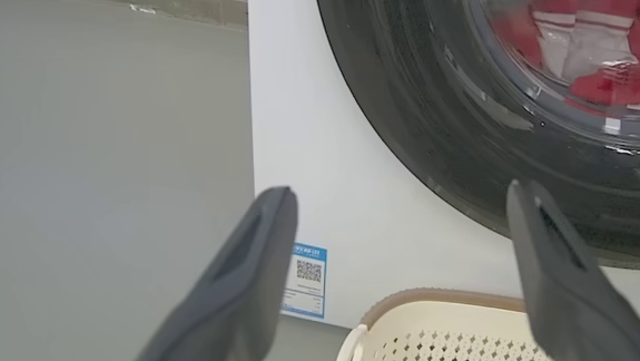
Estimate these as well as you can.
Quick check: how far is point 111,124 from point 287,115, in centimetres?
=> 51.3 centimetres
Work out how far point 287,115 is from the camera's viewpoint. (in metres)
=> 0.439 metres
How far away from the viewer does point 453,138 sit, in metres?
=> 0.386 metres
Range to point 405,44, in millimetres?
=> 360 millimetres
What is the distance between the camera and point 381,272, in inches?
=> 20.4 inches
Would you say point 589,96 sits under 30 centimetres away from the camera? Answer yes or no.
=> no
